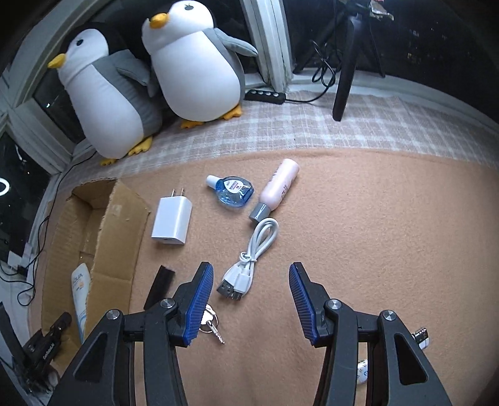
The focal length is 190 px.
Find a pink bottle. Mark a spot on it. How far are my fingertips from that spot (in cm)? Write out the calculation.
Where the fingertips would meet: pixel (252, 270), depth ≈ 12.9 cm
Pink bottle: pixel (271, 196), depth ≈ 17.6 cm
Forward = object depth - fingertip depth = 17.6 - 12.9 = 4.7 cm
Right of the fingertips ≈ 1.8 cm
Down from the fingertips ≈ -5.5 cm
Distance = sqrt(forward^2 + right^2 + down^2) = sqrt(4.7^2 + 1.8^2 + (-5.5)^2) = 7.5 cm
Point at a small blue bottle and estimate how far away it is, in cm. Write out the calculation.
Location: (234, 190)
Edges: (228, 206), (230, 176)
Size in pixels = sqrt((230 - 228)^2 + (206 - 176)^2) = 30 px
True size ≈ 3.1 cm
Distance from the camera = focal length * true size / size in pixels = 190 * 3.1 / 30 = 19.6 cm
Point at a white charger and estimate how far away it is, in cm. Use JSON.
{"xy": [172, 219], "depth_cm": 18.4}
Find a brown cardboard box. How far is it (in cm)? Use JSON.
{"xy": [118, 224], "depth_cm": 16.7}
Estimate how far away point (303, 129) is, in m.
0.229
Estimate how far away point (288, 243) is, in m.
0.171
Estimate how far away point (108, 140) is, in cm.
24.7
